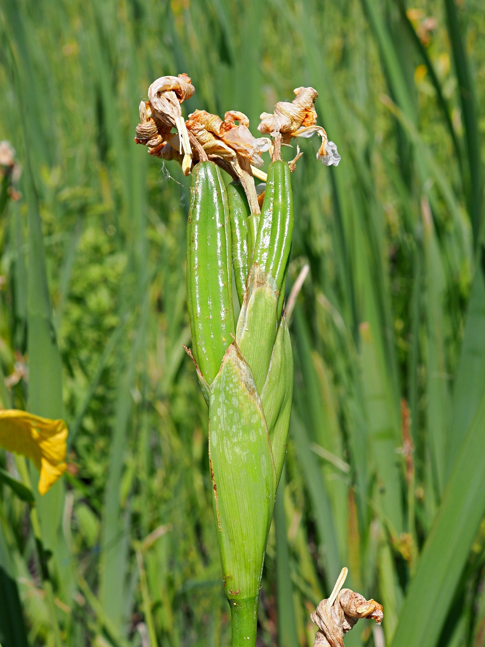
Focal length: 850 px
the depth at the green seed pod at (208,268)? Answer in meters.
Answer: The green seed pod at (208,268) is at a depth of 0.203m.
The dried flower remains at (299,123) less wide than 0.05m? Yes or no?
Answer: Yes
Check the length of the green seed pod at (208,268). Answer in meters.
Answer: A ruler laid along the green seed pod at (208,268) would read about 0.053m.
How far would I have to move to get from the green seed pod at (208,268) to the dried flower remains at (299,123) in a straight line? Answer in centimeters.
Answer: distance from the green seed pod at (208,268) to the dried flower remains at (299,123) is roughly 5.3cm
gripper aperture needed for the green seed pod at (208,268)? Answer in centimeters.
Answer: The green seed pod at (208,268) is roughly 1.1cm across.
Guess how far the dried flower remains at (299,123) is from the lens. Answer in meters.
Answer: From the viewpoint of this photo, the dried flower remains at (299,123) is 0.227m away.
